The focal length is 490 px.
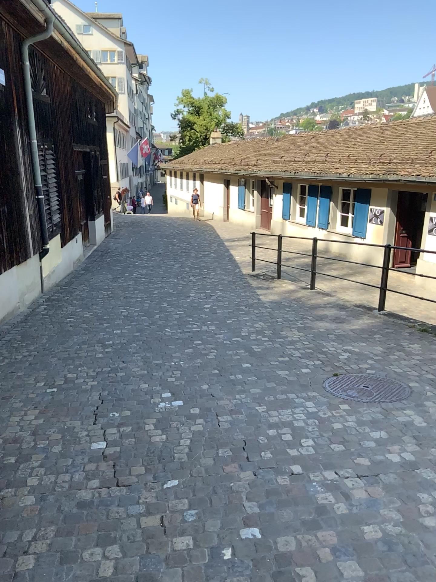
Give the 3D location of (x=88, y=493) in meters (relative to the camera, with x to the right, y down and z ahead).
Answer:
(-0.73, 1.14, 2.72)

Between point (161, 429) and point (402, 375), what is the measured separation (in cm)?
228

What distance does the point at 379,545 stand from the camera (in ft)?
7.31

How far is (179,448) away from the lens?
10.5 ft

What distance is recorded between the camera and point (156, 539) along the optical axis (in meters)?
2.33

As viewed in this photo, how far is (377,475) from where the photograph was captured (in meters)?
2.80

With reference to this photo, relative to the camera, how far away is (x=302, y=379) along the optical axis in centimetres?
439

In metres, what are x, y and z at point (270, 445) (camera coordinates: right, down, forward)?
(0.34, 1.03, 3.19)

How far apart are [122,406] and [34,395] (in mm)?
876

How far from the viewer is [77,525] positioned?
96.3 inches

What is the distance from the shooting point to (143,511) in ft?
8.35

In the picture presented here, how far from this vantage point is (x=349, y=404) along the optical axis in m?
3.81

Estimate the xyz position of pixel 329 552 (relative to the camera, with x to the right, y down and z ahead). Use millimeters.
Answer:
(499, 1188, 2191)

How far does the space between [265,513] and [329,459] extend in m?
0.69

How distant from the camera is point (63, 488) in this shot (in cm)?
277
